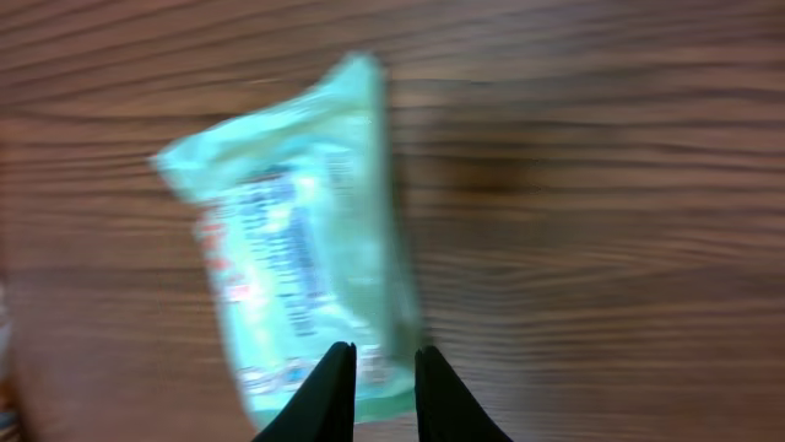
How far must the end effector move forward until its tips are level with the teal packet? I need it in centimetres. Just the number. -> 5.9
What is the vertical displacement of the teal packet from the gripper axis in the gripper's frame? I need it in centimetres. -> 2.9 up
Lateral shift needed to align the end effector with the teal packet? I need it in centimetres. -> 3.7 left
